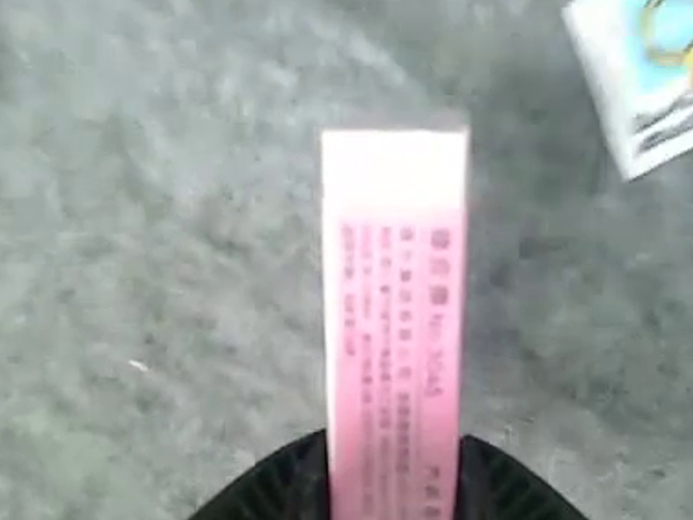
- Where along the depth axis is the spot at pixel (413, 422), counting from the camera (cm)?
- approx. 11.9cm
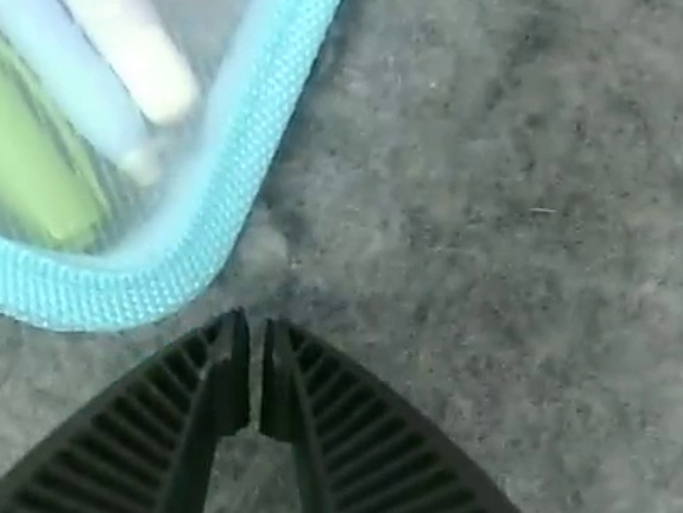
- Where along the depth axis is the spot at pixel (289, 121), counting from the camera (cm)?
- approx. 14.2cm
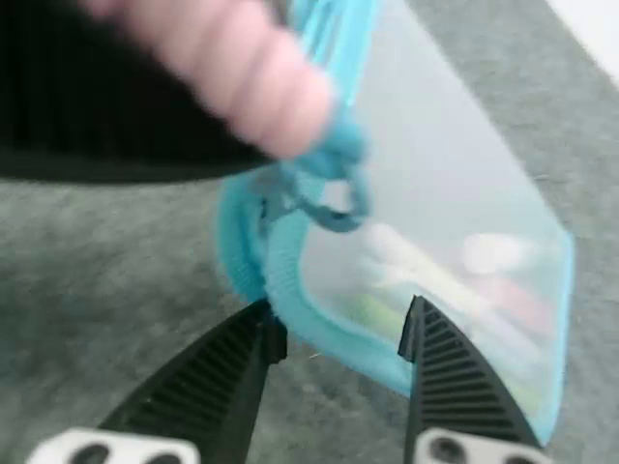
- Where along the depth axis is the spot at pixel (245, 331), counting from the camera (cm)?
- approx. 11.0cm
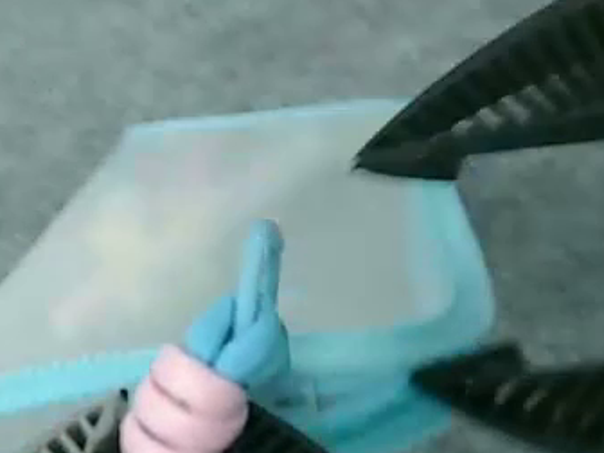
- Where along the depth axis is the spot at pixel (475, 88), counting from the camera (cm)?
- approx. 13.7cm
